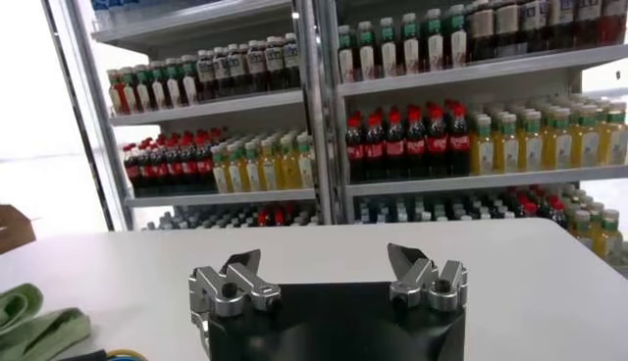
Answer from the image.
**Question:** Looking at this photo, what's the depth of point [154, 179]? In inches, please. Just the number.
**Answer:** 54.4

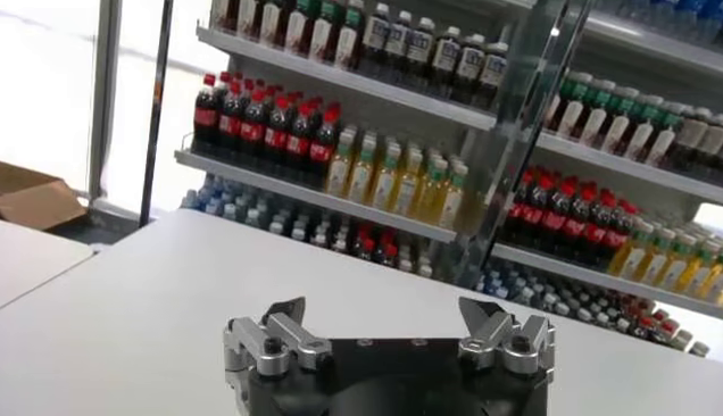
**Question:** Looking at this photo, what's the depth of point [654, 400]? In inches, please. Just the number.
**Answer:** 19.5

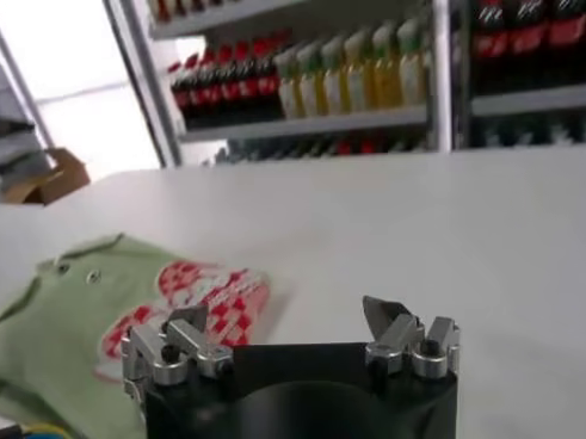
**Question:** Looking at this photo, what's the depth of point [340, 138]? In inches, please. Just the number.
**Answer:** 51.4

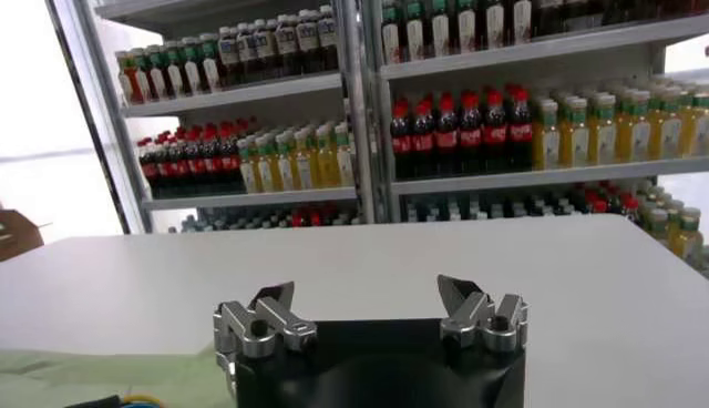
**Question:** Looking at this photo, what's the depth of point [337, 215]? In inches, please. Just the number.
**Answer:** 55.3

